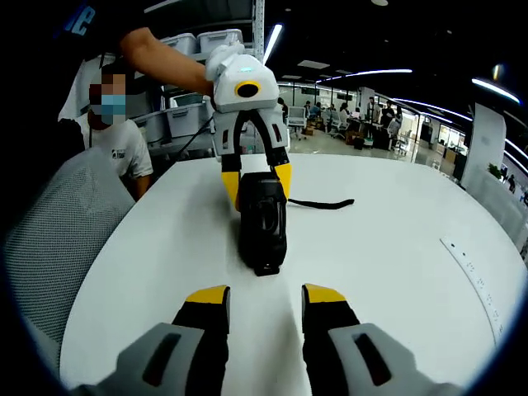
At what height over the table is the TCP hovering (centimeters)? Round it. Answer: approx. 4 cm
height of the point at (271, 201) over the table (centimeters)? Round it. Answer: approx. 7 cm
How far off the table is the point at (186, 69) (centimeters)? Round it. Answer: approx. 24 cm
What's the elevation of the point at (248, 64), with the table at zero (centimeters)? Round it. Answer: approx. 20 cm
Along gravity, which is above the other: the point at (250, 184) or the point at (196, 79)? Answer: the point at (196, 79)
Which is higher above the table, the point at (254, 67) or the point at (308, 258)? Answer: the point at (254, 67)
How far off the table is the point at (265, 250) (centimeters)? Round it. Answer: approx. 3 cm
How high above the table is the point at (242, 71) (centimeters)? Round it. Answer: approx. 20 cm
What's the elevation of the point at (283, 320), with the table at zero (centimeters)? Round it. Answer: approx. 0 cm
